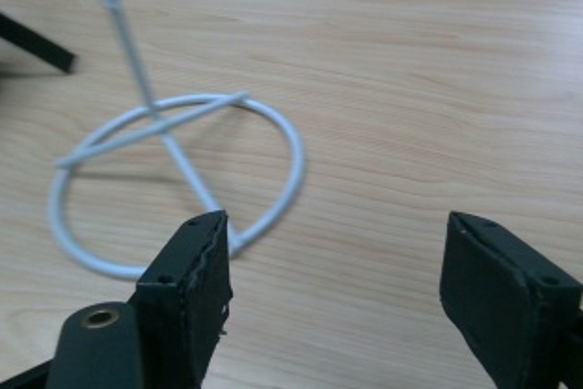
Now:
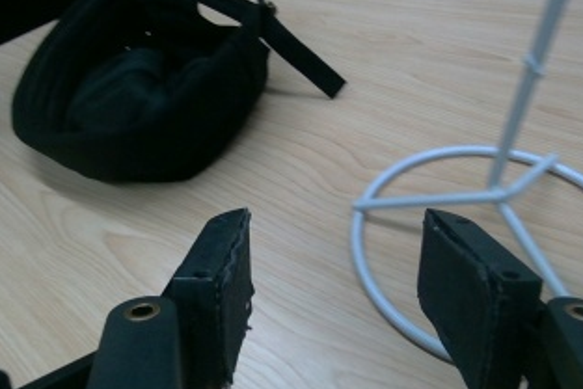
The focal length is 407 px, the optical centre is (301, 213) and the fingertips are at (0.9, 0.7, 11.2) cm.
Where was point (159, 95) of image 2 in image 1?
out of view
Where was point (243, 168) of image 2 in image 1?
out of view
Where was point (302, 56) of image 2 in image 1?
[22, 35]
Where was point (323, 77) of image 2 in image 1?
[50, 53]
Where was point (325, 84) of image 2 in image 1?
[57, 61]
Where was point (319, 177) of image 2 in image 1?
[37, 147]
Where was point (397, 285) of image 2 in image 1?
[90, 226]
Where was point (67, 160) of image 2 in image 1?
out of view
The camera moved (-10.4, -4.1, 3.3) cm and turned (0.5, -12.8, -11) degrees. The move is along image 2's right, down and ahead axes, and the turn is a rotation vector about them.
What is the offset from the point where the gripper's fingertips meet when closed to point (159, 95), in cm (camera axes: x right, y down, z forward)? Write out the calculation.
In image 1: out of view, so can't triangulate
Estimated depth ≈ 27.6 cm
Right of the camera = (x - centre x) · depth / focal length = (159 - 301) · 27.6 / 407 = -9.6 cm
Down from the camera = (y - centre y) · depth / focal length = (95 - 213) · 27.6 / 407 = -8.0 cm
From the fingertips = (right, down, depth) - fingertips = (-9.6, -8.0, 27.6) - (0.9, 0.7, 11.2) = (-10.5, -8.7, 16.4) cm
Between the fingers? no
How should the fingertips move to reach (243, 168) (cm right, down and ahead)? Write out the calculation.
In image 1: out of view, so can't triangulate
Estimated depth ≈ 25.7 cm
Right of the camera = (x - centre x) · depth / focal length = (243 - 301) · 25.7 / 407 = -3.7 cm
Down from the camera = (y - centre y) · depth / focal length = (168 - 213) · 25.7 / 407 = -2.8 cm
From the fingertips = (right, down, depth) - fingertips = (-3.7, -2.8, 25.7) - (0.9, 0.7, 11.2) = (-4.6, -3.5, 14.5) cm
Between the fingers? no
